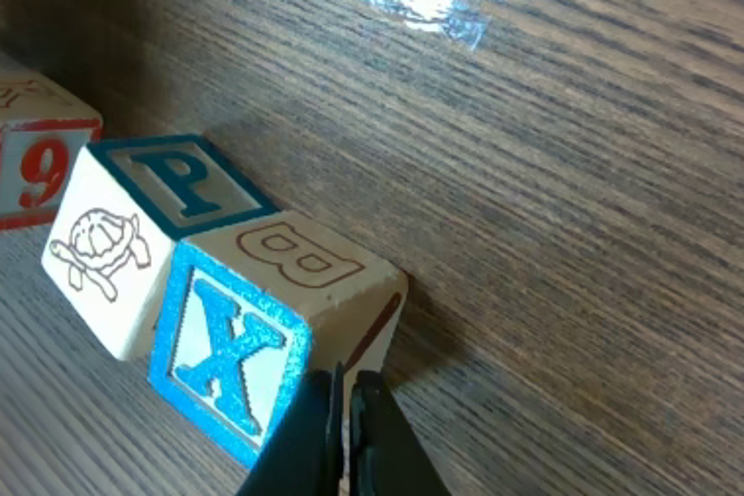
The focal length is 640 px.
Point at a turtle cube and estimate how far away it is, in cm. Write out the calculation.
Location: (158, 189)
Edge pixels: (70, 300), (210, 146)
Size in pixels = sqrt((210 - 70)^2 + (300 - 146)^2) = 208 px
True size: about 4.0 cm
Depth = focal length * true size / size in pixels = 640 * 4.0 / 208 = 12.3 cm
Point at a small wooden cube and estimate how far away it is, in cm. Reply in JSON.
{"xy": [4, 124], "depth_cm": 13.6}
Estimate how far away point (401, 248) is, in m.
0.114
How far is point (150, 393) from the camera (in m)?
0.159
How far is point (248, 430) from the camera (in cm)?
10.1
